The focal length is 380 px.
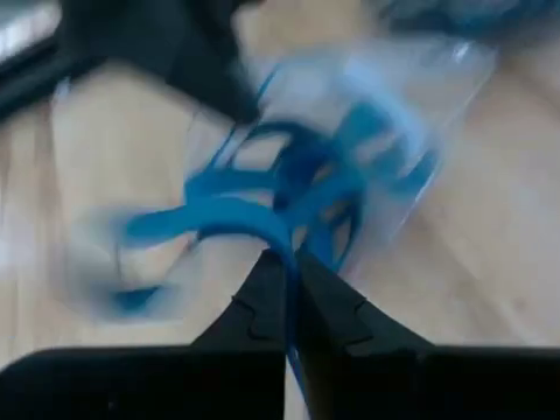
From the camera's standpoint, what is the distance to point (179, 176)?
269 mm

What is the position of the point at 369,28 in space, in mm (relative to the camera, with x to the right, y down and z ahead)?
(67, -138, 291)

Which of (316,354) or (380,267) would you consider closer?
(316,354)

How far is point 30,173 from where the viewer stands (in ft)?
1.018

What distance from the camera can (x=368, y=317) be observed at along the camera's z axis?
68 mm

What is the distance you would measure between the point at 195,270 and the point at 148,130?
0.134m

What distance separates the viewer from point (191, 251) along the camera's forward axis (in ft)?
0.773

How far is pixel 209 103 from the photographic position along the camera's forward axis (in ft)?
0.464

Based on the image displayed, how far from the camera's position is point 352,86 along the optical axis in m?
0.268

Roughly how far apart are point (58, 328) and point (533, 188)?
29.0cm

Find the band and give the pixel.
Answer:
(236, 216)

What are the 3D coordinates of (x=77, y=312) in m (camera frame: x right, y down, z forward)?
(-0.131, 0.066, 0.235)

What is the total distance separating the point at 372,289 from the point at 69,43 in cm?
17.7

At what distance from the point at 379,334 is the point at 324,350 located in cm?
1.6

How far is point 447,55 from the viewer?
10.27 inches

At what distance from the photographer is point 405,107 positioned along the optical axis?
9.83 inches

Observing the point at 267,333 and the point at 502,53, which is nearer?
the point at 267,333

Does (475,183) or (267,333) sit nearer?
(267,333)
